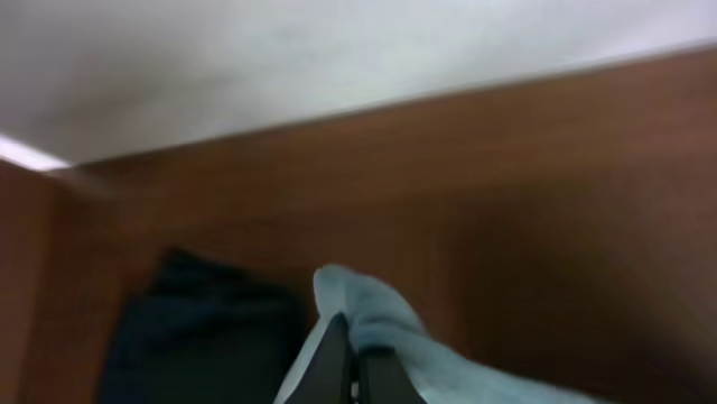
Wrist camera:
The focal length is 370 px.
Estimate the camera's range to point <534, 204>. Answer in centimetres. 47.3
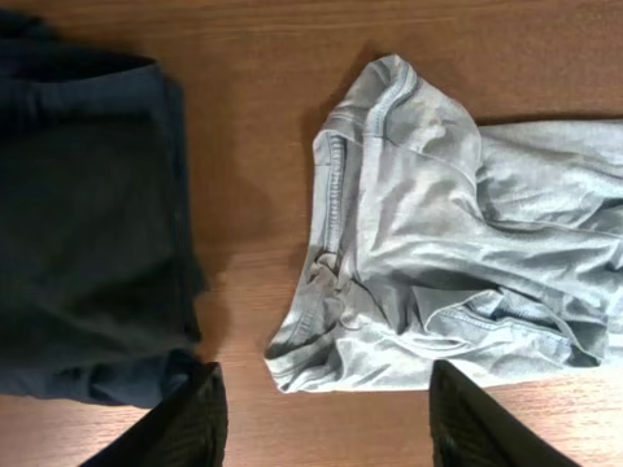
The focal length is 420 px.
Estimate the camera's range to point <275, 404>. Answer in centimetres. 34.0
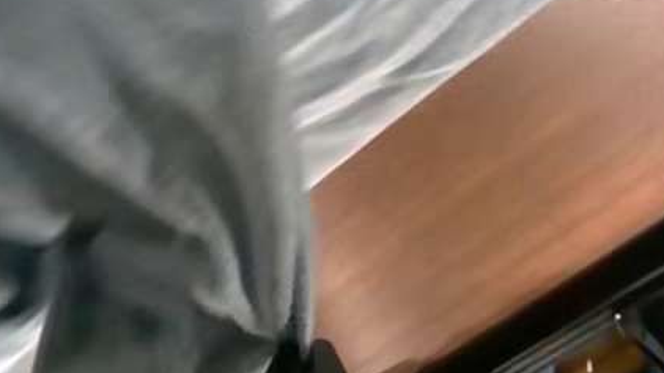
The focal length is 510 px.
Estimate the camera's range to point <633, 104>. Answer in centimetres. 20.5
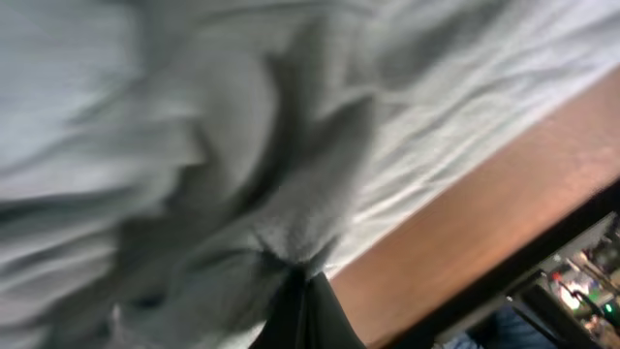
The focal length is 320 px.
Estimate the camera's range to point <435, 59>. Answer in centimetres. 10.3
